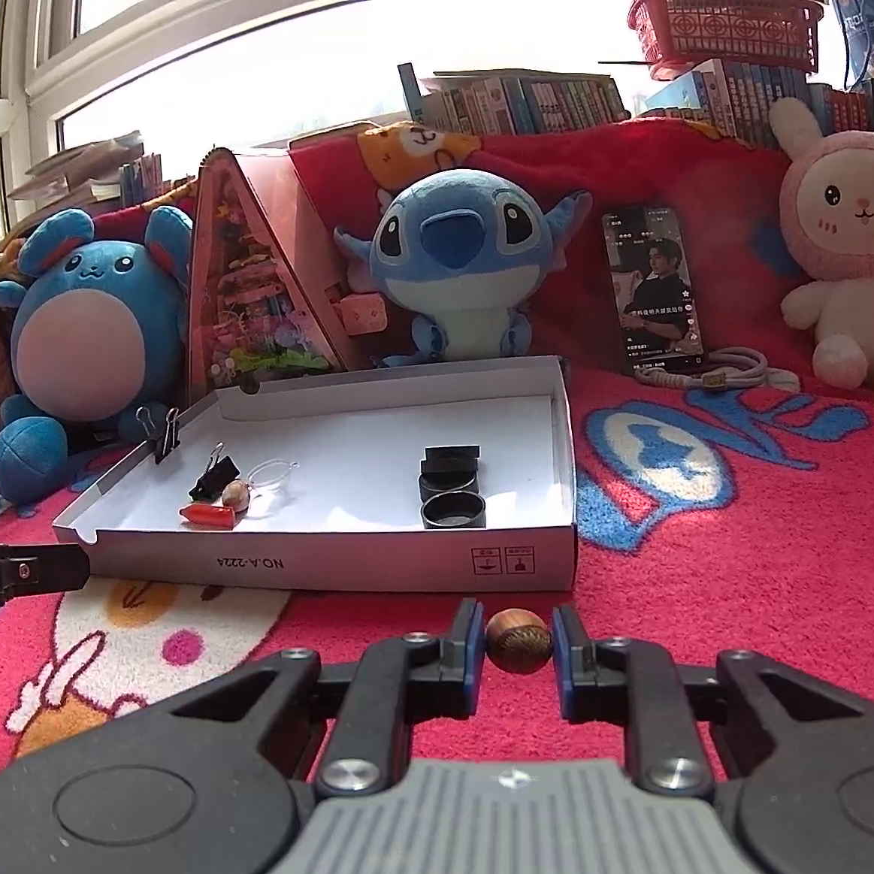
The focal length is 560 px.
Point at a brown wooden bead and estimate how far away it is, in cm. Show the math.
Location: (520, 639)
Edges: (518, 608), (518, 673)
Size in the image = 673 - 608 = 65 px
Real size: about 1.5 cm
Distance from the camera = focal length * real size / size in the image = 560 * 1.5 / 65 = 12.9 cm
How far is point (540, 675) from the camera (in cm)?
20.5
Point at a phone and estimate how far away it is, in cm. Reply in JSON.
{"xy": [655, 290], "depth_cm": 48.1}
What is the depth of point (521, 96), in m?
0.498
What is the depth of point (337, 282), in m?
0.478
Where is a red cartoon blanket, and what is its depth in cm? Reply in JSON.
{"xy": [824, 564], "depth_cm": 24.1}
